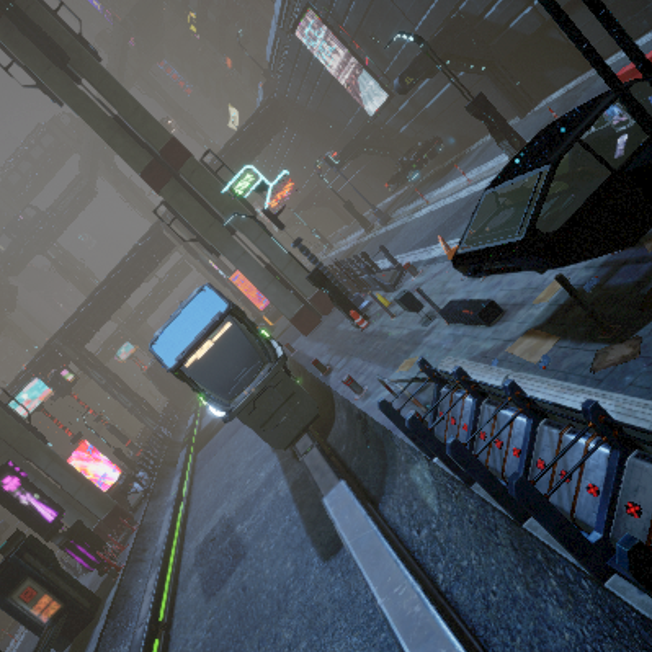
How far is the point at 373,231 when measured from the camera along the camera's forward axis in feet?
115

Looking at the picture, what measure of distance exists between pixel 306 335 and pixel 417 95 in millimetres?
14676

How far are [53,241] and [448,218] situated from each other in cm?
6986

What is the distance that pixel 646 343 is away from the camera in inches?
269

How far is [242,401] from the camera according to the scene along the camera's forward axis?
14164mm

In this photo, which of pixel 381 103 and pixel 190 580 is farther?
pixel 381 103

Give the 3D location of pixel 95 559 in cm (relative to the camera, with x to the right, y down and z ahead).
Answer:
(-929, 943, 1906)

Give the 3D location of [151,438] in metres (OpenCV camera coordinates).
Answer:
(-11.97, 7.74, 33.67)

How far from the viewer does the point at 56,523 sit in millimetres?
18924

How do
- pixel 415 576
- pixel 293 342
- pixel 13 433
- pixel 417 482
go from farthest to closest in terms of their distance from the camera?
pixel 293 342 → pixel 13 433 → pixel 417 482 → pixel 415 576

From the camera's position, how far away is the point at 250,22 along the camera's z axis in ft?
208

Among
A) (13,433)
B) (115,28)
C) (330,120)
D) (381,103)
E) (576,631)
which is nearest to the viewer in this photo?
(576,631)

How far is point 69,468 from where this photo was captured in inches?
873

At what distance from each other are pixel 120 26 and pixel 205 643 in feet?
270

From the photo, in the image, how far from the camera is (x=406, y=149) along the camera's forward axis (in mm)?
35740

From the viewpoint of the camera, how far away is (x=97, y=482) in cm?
4399

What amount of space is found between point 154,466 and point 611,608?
28.3m

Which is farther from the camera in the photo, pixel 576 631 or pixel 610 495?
pixel 576 631

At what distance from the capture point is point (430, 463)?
8439mm

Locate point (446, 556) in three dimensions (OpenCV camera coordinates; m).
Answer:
(1.74, 3.43, 7.67)

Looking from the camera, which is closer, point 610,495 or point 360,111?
point 610,495

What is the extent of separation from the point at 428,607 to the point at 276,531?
7521 millimetres

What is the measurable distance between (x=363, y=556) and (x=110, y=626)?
10924 mm
